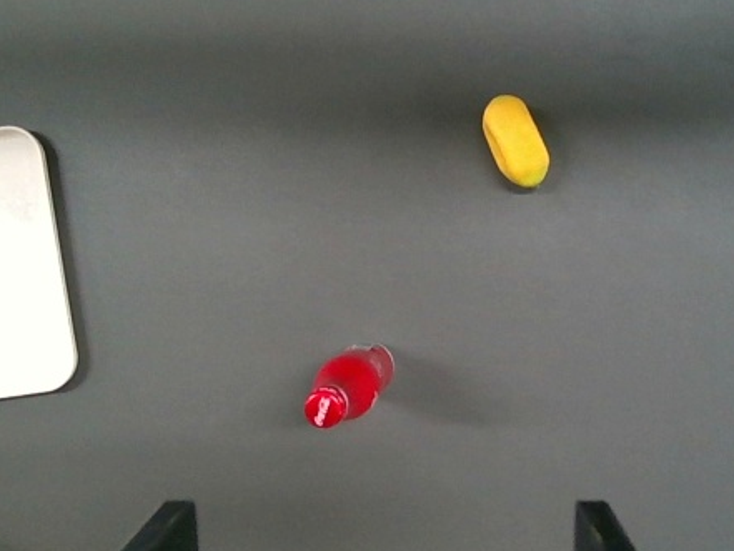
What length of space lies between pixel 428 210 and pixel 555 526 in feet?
1.094

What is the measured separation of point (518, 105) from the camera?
58.3 centimetres

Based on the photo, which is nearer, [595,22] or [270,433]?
[595,22]

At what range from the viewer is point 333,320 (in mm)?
647

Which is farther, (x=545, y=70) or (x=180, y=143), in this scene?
(x=180, y=143)

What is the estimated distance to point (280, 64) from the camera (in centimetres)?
65.3

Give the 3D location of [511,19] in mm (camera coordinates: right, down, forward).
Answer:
(136, -241, 616)

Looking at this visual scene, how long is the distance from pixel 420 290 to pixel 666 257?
232 mm

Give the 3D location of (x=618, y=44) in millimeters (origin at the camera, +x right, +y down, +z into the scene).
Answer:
(233, -215, 601)

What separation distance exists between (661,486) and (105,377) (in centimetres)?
55.5

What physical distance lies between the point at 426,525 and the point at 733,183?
0.435m

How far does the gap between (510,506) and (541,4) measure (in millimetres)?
479

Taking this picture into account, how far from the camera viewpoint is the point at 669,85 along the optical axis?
0.593 m

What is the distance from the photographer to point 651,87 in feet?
1.955

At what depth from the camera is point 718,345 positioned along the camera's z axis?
0.591 metres

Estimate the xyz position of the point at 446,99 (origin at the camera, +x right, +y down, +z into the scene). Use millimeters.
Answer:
(76, -168, 628)

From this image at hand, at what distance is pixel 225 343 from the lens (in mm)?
666

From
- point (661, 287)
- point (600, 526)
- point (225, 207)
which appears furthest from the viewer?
point (225, 207)

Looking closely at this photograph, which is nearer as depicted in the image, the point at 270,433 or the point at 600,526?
the point at 600,526

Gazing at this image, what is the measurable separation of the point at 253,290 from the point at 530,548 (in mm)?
369

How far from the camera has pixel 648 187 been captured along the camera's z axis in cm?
59.7

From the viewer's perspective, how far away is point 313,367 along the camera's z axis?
2.141ft

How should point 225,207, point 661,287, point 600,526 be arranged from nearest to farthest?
point 600,526, point 661,287, point 225,207
